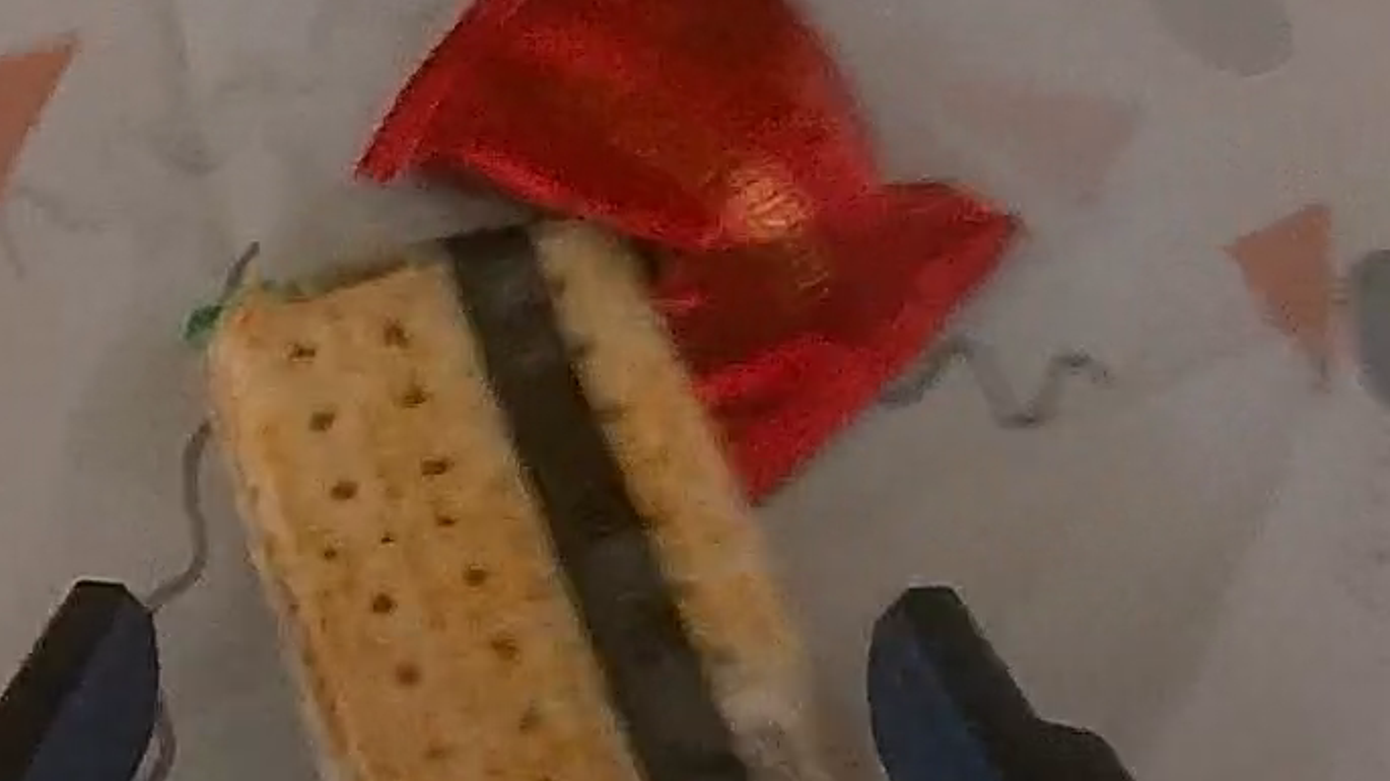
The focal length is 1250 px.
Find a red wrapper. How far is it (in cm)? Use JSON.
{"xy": [626, 74], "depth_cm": 14.4}
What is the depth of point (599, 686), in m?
0.112
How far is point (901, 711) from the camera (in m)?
0.098
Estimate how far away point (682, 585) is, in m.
0.118
